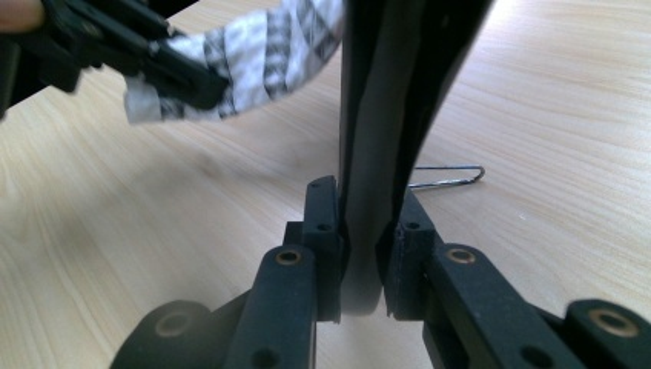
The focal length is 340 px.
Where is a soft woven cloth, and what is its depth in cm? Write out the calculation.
Location: (272, 49)
Opposite edges: (224, 27), (251, 107)
Span in the image = √((251 − 224)² + (107 − 27)²) = 84 px
Physical span ≈ 4.5 cm
Distance from the camera = focal length × physical span ÷ span in the image = 340 × 4.5 ÷ 84 = 18.2 cm
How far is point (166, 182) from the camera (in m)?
0.252
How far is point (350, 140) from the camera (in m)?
0.060
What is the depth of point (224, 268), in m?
0.194
